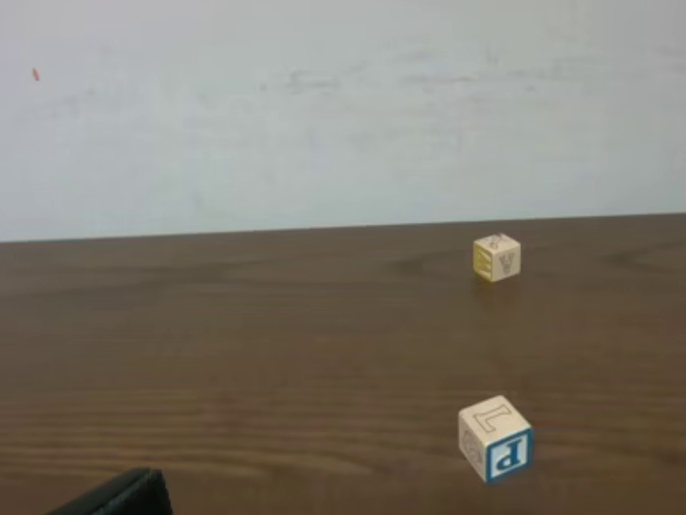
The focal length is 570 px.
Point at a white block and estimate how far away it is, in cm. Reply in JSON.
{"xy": [495, 248], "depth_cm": 49.3}
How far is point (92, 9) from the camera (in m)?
0.558
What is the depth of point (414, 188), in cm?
64.5
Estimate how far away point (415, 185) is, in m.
0.644
